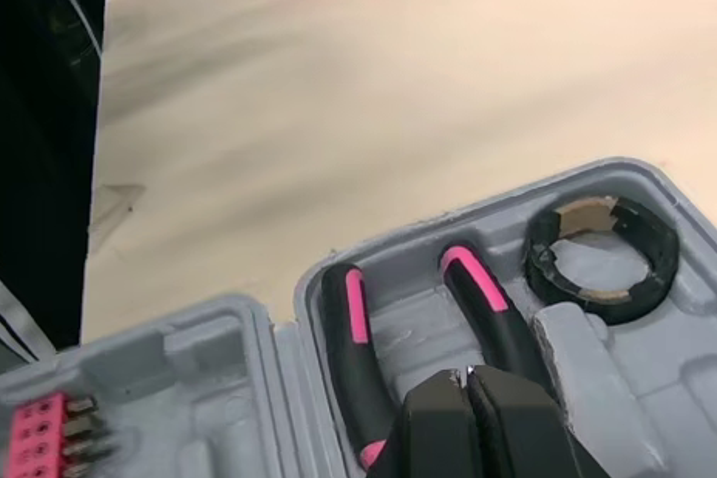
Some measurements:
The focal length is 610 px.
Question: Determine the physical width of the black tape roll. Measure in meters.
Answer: 0.044 meters

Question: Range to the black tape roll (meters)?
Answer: 0.191 meters

